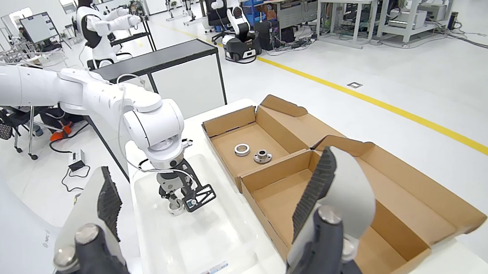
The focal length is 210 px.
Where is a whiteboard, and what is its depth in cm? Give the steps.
Pixel: (40, 27)
Opposite edges: (34, 14), (43, 40)
Size in the image = √((43 - 34)² + (40 - 14)²) = 28 px
Actual size ≈ 52.2 cm
Distance from the camera = focal length · actual size / size in the image = 210 · 52.2 / 28 = 391.5 cm
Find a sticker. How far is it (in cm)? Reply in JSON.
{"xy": [223, 265], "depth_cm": 44.5}
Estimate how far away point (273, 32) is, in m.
3.773
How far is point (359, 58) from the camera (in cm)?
294.9
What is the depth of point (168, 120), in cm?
40.3
